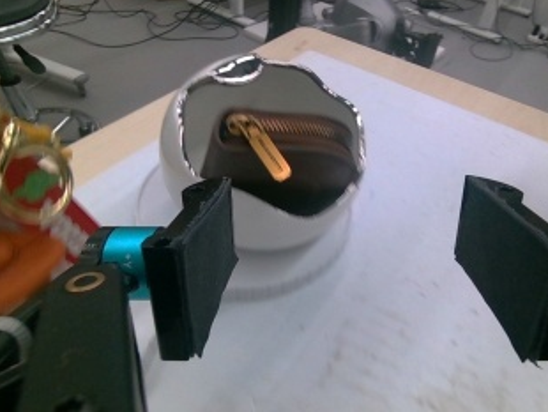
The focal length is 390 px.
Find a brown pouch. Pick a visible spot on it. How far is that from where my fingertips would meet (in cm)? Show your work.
Where the fingertips would meet: at (345, 225), depth ≈ 11.4 cm
Brown pouch: at (312, 140), depth ≈ 19.1 cm
Ahead = object depth − fingertip depth = 19.1 − 11.4 = 7.7 cm
Right of the fingertips ≈ -1.0 cm
Down from the fingertips ≈ -3.7 cm
Total distance = √(ahead² + right² + down²) = √(7.7² + (-1.0)² + (-3.7)²) = 8.6 cm
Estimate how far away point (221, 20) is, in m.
2.063
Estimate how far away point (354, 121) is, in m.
0.273
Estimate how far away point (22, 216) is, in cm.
11.4
